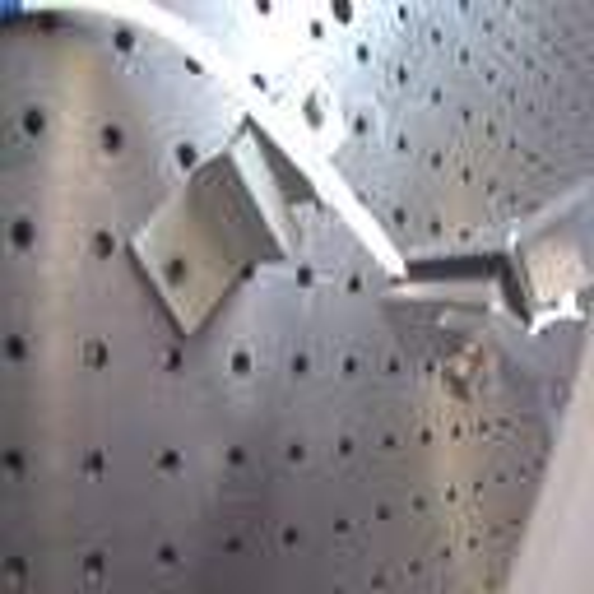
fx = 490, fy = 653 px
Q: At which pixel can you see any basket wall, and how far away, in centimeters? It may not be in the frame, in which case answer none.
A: none
Q: Depth reading at pixel 183,359? (Unit: centimeters) Round it. Digits only.
A: 15
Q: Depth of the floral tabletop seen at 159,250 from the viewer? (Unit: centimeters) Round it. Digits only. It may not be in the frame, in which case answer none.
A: none
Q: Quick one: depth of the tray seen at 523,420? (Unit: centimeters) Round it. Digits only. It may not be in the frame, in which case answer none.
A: none
